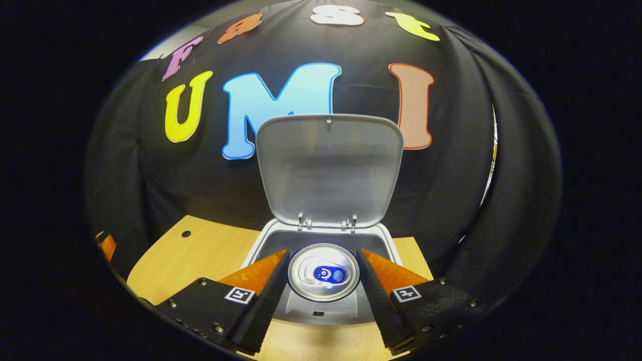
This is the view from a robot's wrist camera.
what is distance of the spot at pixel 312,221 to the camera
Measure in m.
~0.269 m

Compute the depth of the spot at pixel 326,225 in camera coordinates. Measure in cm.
~26.1 cm

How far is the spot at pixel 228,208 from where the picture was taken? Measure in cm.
~50.4 cm

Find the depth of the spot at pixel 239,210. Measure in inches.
~19.7 in

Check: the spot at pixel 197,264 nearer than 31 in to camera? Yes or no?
yes

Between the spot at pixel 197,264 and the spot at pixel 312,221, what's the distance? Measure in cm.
~47.5 cm

